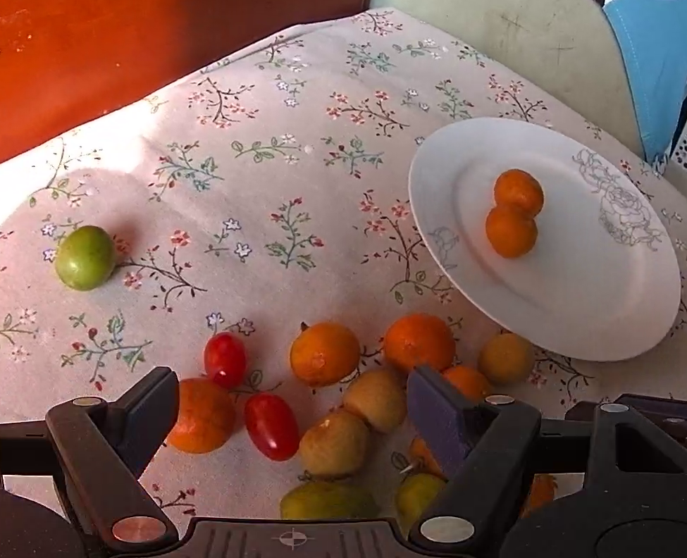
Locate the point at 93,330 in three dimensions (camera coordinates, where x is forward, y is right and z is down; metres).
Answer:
(0.229, -0.118, 0.026)

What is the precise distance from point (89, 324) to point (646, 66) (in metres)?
0.443

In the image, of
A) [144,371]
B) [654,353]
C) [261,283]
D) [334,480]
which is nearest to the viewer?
[334,480]

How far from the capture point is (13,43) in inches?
9.46

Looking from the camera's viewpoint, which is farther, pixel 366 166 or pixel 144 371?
pixel 366 166

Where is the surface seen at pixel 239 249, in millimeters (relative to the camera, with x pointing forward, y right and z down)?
(278, -56, -16)

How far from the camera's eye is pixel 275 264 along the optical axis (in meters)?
0.276

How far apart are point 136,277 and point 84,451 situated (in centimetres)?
18.9

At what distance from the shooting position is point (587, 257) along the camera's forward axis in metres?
0.322

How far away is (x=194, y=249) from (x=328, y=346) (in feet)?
0.318

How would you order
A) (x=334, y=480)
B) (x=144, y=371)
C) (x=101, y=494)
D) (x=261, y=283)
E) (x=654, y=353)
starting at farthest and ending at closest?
(x=654, y=353) > (x=261, y=283) > (x=144, y=371) > (x=334, y=480) > (x=101, y=494)

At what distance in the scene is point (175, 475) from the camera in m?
0.198

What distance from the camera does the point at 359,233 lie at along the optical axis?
0.997 ft

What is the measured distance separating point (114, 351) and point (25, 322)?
0.164ft

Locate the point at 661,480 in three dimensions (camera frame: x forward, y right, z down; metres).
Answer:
(0.068, 0.051, 0.032)

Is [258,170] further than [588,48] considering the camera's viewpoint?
No

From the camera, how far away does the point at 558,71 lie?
423 mm

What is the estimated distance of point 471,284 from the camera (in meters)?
0.278

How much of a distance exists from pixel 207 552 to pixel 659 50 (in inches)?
17.94

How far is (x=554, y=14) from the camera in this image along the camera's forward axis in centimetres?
39.4

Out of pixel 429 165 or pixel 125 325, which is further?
pixel 429 165

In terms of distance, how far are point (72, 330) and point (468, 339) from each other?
0.655ft

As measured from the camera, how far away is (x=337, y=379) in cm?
22.9
